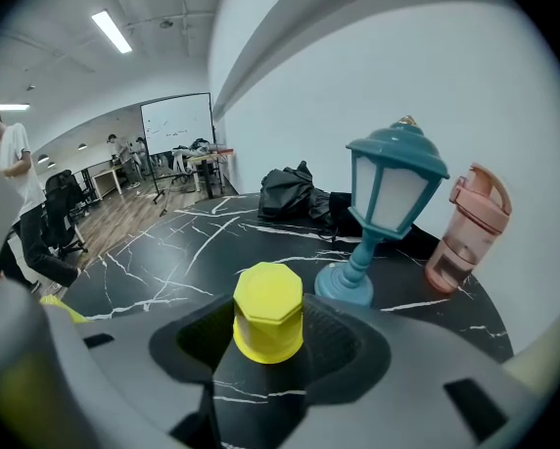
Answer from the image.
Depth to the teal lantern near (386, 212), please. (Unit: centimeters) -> 9.0 centimeters
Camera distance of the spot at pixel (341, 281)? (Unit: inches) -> 6.3 inches
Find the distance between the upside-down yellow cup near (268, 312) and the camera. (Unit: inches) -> 3.4 inches
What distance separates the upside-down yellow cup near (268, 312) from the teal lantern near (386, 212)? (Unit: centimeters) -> 10.2 centimeters
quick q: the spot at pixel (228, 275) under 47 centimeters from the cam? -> Yes
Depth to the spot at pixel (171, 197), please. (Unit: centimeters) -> 227.7 centimeters
